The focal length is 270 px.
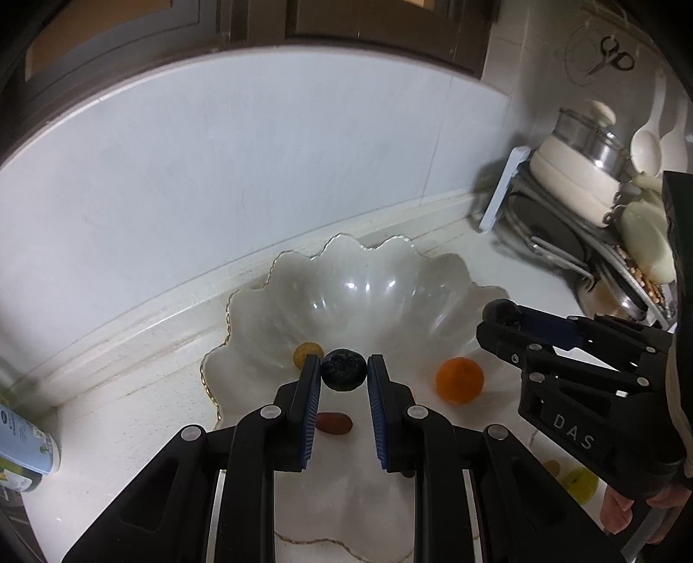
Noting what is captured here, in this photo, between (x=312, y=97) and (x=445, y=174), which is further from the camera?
(x=445, y=174)

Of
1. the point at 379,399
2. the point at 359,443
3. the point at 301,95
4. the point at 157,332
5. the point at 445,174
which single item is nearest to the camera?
the point at 379,399

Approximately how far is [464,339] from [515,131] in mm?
433

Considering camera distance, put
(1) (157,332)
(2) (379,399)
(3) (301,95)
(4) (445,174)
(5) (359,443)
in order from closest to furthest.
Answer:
(2) (379,399) → (3) (301,95) → (5) (359,443) → (1) (157,332) → (4) (445,174)

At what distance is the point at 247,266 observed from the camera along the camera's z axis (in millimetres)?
255

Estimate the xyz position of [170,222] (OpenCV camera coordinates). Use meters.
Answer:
(-0.139, -0.057, 0.175)

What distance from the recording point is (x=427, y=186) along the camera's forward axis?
0.341m

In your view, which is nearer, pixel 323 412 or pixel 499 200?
pixel 323 412

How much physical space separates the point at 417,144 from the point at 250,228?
213mm

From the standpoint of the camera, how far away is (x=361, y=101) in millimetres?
195

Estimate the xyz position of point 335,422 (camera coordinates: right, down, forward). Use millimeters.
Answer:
(-6, 103, 197)

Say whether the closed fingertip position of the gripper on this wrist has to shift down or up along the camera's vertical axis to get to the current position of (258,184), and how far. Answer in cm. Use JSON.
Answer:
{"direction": "up", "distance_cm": 12.7}

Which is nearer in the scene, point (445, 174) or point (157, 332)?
point (157, 332)

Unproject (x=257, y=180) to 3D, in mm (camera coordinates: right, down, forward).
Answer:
(-72, -94, 201)

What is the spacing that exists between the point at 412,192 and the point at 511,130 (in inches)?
10.89

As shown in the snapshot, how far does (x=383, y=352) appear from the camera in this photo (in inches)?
10.15

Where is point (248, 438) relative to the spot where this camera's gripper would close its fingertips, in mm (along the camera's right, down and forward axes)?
(-26, 5, -69)

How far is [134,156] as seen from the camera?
12.1 cm

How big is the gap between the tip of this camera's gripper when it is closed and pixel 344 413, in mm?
109

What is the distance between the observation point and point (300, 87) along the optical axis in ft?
0.517

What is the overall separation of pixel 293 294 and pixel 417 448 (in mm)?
198

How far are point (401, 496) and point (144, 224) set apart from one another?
29.4 centimetres

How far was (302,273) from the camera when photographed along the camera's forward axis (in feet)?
0.820

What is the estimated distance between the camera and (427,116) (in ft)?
0.807

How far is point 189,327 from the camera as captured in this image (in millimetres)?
243

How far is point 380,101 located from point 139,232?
0.241 m

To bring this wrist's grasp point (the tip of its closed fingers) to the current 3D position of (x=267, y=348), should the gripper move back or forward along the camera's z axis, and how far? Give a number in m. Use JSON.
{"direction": "forward", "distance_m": 0.090}
